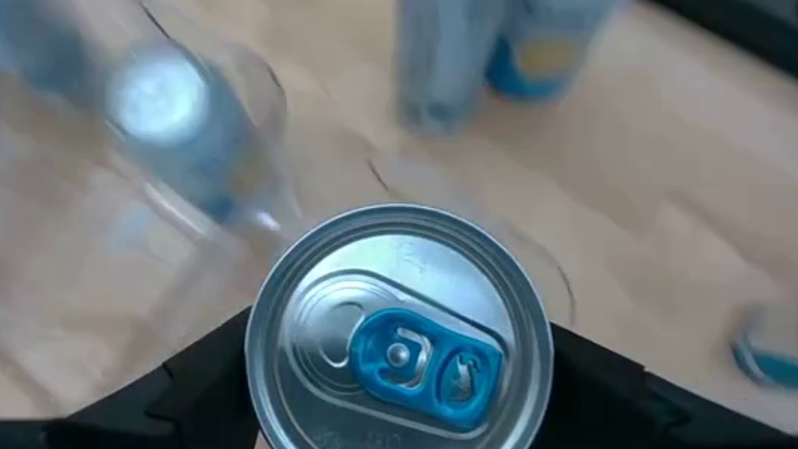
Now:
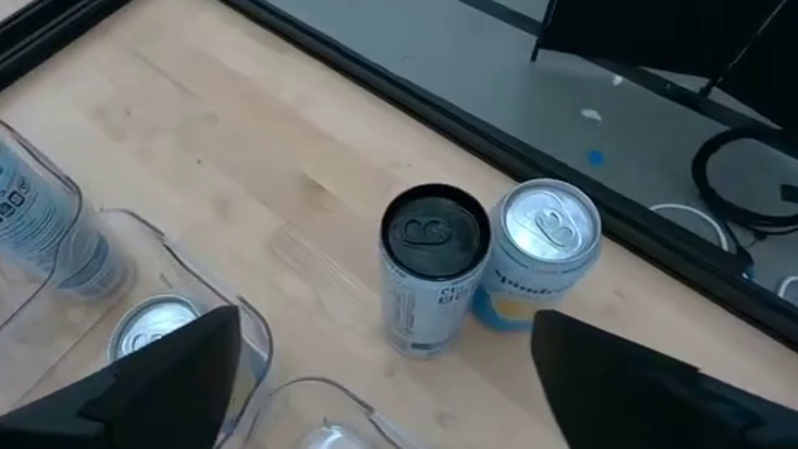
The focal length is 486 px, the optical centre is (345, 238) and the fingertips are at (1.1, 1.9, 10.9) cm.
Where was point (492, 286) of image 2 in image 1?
[515, 31]
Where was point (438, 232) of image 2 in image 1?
out of view
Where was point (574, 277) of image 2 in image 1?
out of view
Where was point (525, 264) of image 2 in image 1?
out of view
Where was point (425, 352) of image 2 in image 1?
[442, 125]
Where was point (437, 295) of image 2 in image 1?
[464, 7]
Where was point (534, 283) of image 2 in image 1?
out of view
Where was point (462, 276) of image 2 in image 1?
out of view
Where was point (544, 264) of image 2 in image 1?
out of view
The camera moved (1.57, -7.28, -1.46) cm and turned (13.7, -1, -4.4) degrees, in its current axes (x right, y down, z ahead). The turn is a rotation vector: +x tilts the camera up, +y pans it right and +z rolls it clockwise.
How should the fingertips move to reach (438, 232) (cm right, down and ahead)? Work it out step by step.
Match in image 1: out of view, so can't triangulate
Estimated depth: about 23.7 cm
Right of the camera = (x - centre x) * depth / focal length = (438 - 345) * 23.7 / 486 = 4.5 cm
Down from the camera = (y - centre y) * depth / focal length = (232 - 238) * 23.7 / 486 = -0.3 cm
From the fingertips = (right, down, depth) - fingertips = (4.5, -0.3, 23.7) - (1.1, 1.9, 10.9) = (3.4, -2.2, 12.8) cm
Would closing now pinch that exact spot? no
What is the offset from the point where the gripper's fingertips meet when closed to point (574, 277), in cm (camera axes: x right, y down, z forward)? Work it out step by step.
Match in image 1: out of view, so can't triangulate
Estimated depth: about 27.6 cm
Right of the camera = (x - centre x) * depth / focal length = (574 - 345) * 27.6 / 486 = 13.0 cm
Down from the camera = (y - centre y) * depth / focal length = (277 - 238) * 27.6 / 486 = 2.2 cm
From the fingertips = (right, down, depth) - fingertips = (13.0, 2.2, 27.6) - (1.1, 1.9, 10.9) = (11.9, 0.3, 16.7) cm
Would closing now pinch that exact spot? no
